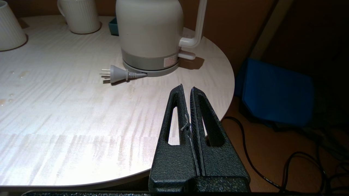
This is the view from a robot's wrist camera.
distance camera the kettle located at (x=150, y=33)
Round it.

approx. 13 inches

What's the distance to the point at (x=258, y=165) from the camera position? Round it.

approx. 22 inches

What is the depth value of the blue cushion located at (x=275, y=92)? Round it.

approx. 26 inches

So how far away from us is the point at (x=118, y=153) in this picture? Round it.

approx. 10 inches

